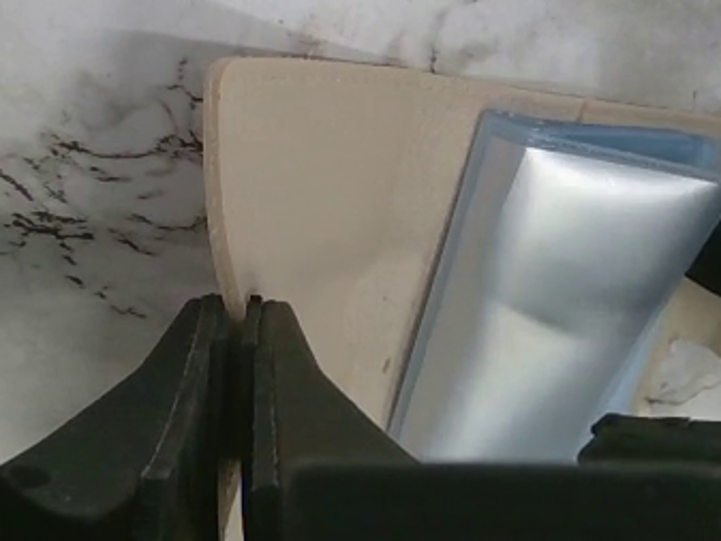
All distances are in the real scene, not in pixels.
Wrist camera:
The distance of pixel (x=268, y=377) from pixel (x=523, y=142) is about 0.093m.
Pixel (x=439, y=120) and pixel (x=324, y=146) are 0.028m apart.
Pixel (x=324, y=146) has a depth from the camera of 0.162m.
